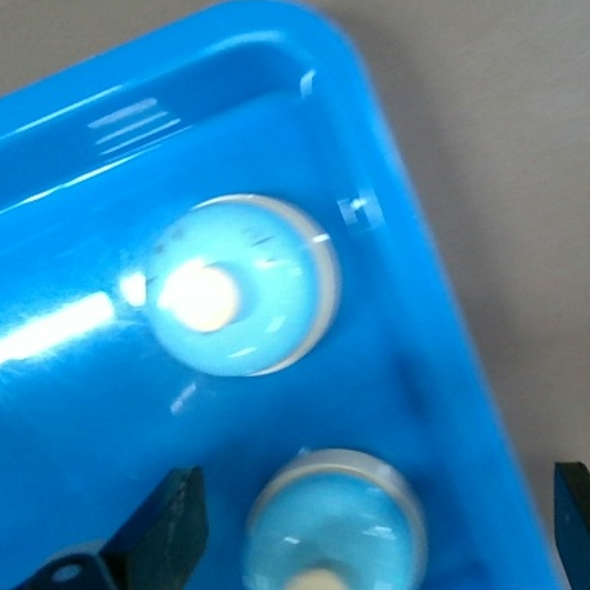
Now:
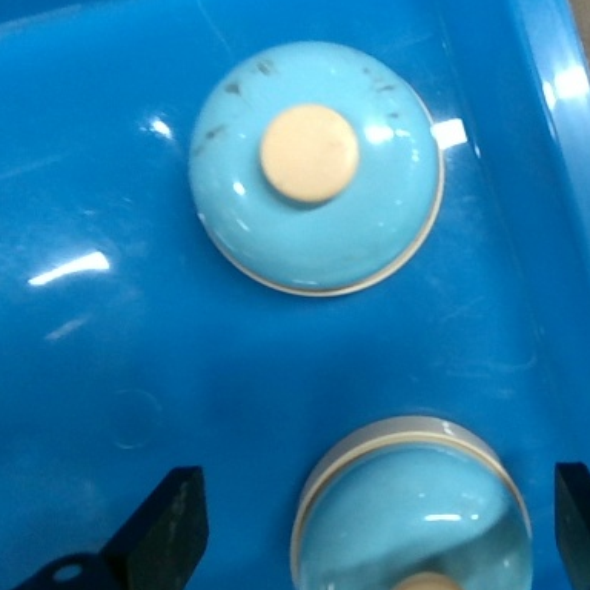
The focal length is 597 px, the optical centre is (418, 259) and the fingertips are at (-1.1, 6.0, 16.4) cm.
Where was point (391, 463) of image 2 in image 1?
[303, 488]
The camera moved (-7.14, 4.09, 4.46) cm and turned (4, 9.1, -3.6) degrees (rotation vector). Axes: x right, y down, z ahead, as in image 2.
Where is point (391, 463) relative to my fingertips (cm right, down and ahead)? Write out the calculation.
Same point in image 1: (303, 488)
Lens distortion: small
Corrected for the turn = (303, 488) rotated by (-4, -9.1, 3.6) degrees = (178, 538)
Parallax in x = 178 - 391 = -213 px
Pixels from centre = 178 - 418 = -240 px
Depth = (focal length * move right - pixels from centre * move ahead) / parallax = (597 * (-7.14) - (-240) * 4.46) / (-213) = (-4262.58 - (-1070.4)) / (-213) = -3192.18 / (-213) = 15.0 cm
Right of the camera = (x - centre x) * depth / focal length = (391 - 418) * 15.0 / 597 = -0.7 cm
Down from the camera = (y - centre y) * depth / focal length = (463 - 259) * 15.0 / 597 = 5.1 cm
From the fingertips = (right, down, depth) - fingertips = (-0.7, 5.1, 15.0) - (-1.1, 6.0, 16.4) = (0.4, -0.9, -1.4) cm
Would closing now pinch that exact spot? yes
